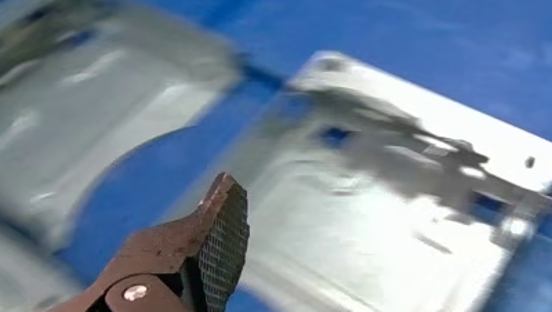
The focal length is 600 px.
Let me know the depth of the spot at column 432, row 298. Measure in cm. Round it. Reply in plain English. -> It's about 20 cm away.
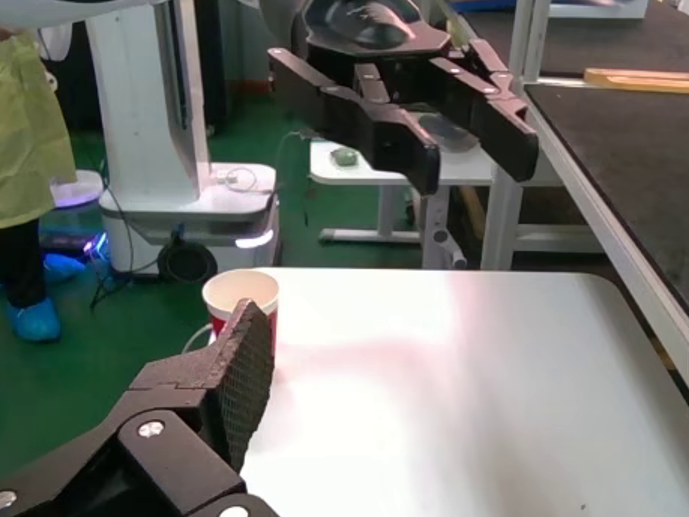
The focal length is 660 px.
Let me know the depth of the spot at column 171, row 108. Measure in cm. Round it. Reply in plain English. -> It's about 228 cm away.
